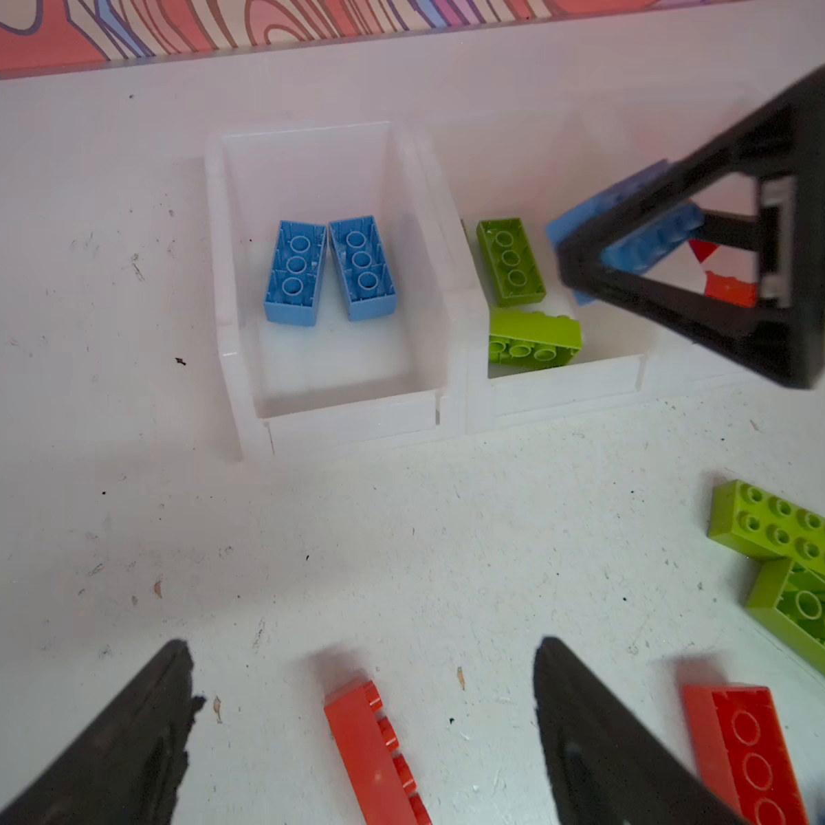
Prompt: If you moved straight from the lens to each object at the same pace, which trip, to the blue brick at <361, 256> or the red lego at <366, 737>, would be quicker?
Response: the red lego

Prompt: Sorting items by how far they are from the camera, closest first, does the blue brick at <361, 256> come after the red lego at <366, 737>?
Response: yes

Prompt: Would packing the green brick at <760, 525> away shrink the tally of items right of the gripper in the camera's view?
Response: yes

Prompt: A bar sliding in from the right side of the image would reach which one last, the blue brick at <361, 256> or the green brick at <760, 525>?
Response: the blue brick

